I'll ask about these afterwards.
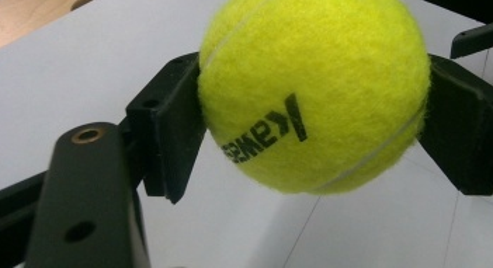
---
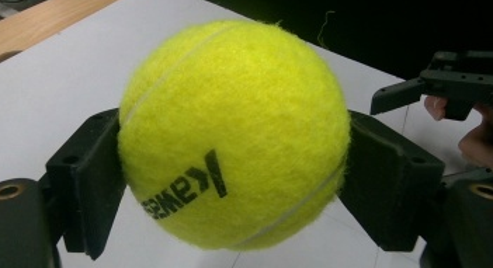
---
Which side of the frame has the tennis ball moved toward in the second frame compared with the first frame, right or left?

left

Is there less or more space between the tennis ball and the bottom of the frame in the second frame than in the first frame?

less

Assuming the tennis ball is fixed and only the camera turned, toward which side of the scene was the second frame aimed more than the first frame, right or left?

right

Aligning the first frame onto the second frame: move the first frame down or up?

down

